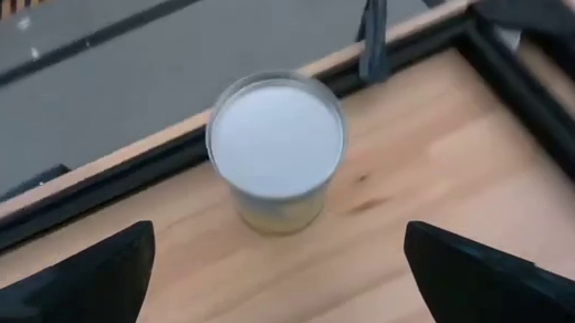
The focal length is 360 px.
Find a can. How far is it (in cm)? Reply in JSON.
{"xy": [274, 131], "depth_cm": 17.8}
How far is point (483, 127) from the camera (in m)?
0.270
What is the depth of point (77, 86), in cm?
135.9
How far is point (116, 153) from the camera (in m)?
0.274
